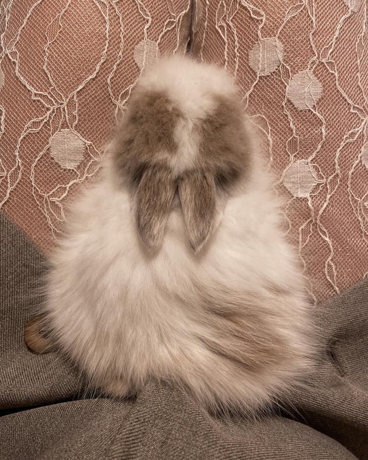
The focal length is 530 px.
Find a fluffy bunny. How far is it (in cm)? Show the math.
Location: (181, 255)
Opposite edges: (164, 58), (208, 409)
Apparent size = sqrt((208 - 164)^2 + (409 - 58)^2) = 354 px
True size ≈ 23.0 cm
Depth = focal length * true size / apparent size = 530 * 23.0 / 354 = 34.4 cm
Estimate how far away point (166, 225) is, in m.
0.332
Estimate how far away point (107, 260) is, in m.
0.337
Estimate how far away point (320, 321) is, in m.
0.392
